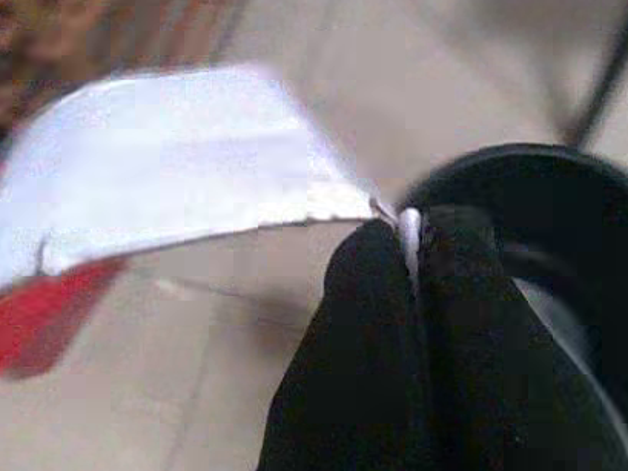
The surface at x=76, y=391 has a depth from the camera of 76.1cm.
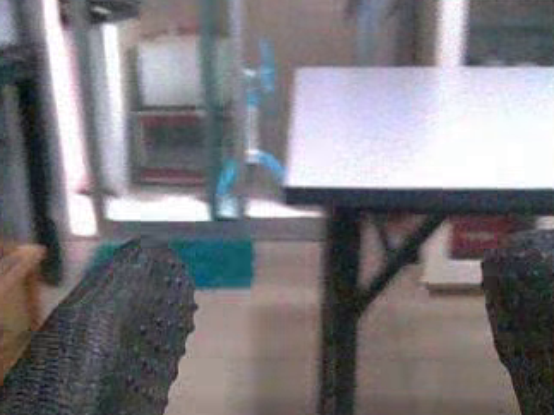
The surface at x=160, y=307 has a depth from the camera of 8.9cm.
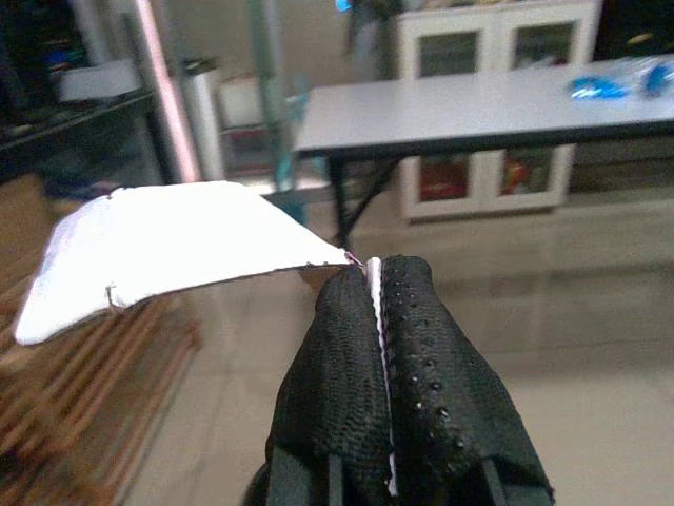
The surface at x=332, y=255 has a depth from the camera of 10.7cm.
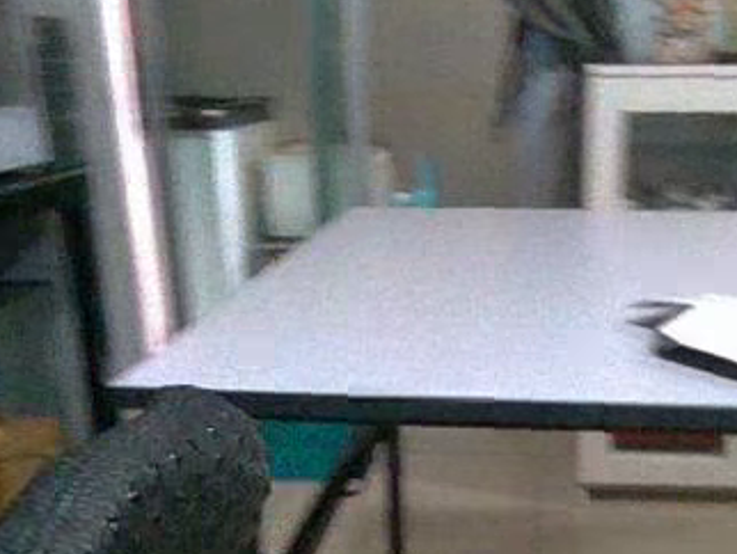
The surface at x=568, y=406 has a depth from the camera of 57.6cm.
